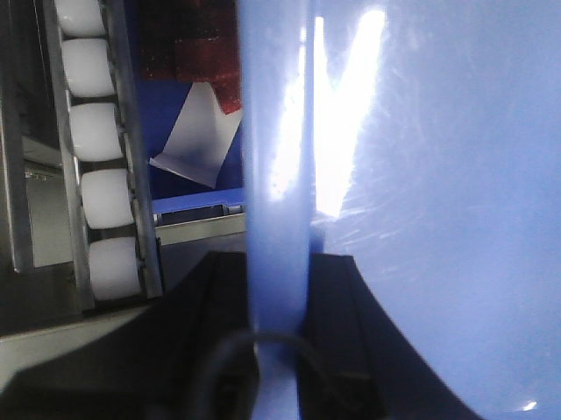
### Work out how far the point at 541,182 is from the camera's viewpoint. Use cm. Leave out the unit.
16.1

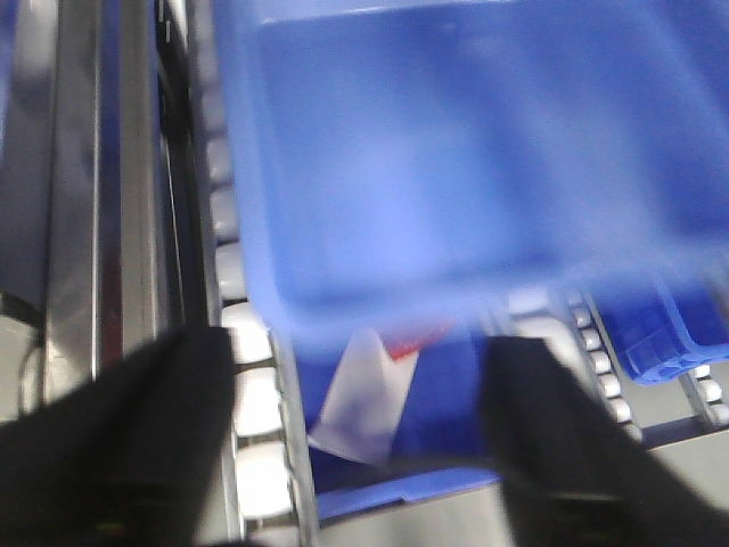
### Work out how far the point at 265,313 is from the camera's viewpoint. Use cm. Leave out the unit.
22.8

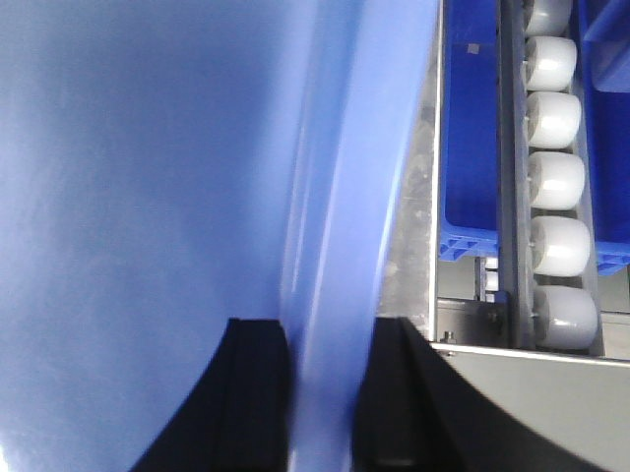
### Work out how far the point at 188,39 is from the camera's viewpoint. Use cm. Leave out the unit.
22.1

